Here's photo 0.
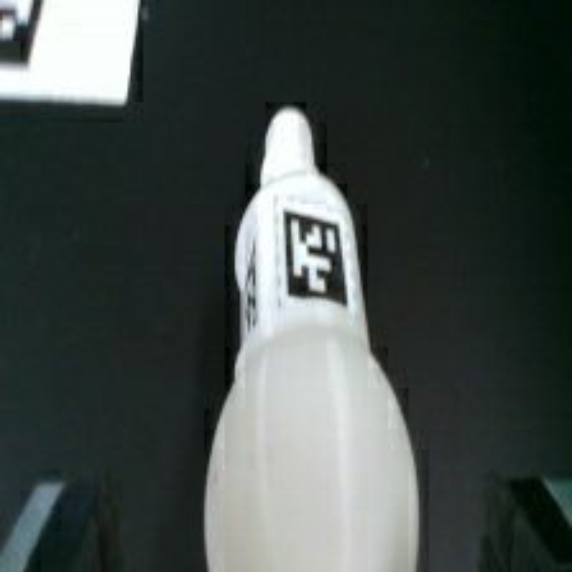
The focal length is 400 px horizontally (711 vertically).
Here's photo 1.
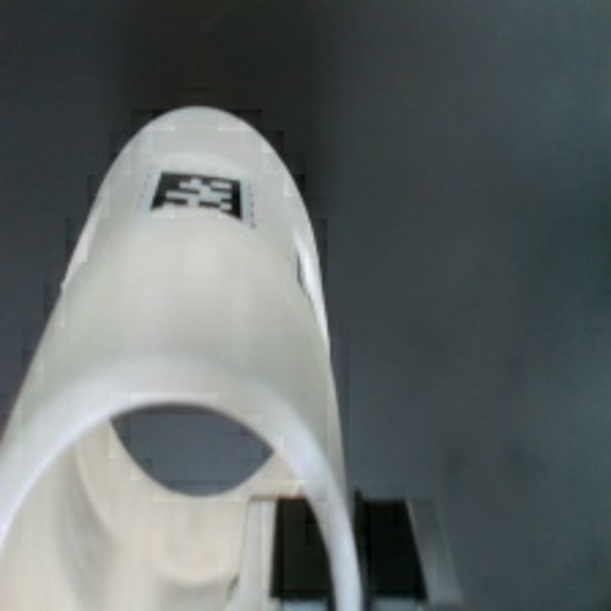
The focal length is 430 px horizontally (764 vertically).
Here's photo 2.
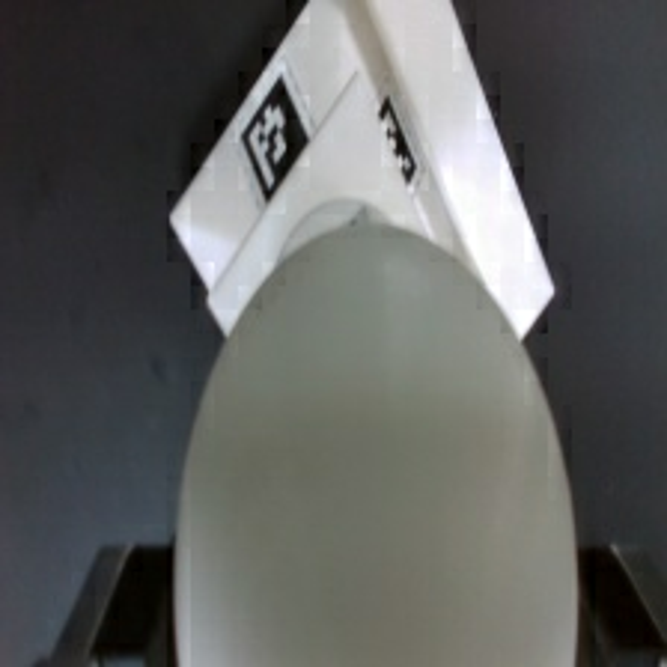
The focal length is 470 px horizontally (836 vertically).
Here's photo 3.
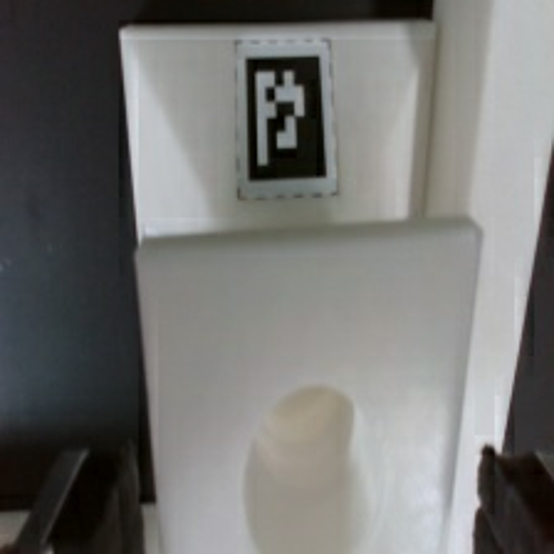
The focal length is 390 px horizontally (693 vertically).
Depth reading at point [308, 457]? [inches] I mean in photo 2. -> 2.6 inches
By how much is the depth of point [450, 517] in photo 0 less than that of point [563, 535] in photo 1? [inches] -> 3.4 inches
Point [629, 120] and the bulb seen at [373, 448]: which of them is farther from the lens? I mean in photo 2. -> Point [629, 120]
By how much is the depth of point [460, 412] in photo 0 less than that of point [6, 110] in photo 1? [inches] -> 1.0 inches
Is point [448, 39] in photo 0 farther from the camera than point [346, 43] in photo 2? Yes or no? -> Yes
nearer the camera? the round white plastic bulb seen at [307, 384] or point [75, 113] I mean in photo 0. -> The round white plastic bulb seen at [307, 384]
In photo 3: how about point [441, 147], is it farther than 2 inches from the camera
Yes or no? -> Yes
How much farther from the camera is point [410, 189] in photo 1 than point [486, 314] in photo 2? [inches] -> 5.1 inches
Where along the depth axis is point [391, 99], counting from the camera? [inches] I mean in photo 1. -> 7.6 inches
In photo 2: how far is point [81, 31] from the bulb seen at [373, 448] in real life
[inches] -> 6.5 inches
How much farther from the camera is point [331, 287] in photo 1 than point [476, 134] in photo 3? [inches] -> 4.3 inches
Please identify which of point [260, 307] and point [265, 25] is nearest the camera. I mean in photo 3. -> Point [260, 307]
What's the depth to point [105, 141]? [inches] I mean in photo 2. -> 7.2 inches
